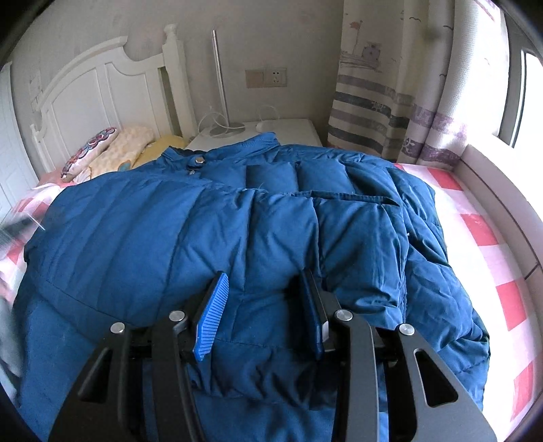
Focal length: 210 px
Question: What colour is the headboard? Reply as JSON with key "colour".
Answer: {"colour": "white"}

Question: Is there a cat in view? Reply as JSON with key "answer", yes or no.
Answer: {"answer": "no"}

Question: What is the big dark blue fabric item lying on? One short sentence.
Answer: It is lying on the bed.

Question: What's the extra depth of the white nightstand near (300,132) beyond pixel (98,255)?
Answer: It's 0.61 m farther away.

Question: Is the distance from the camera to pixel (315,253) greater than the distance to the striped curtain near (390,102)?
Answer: no

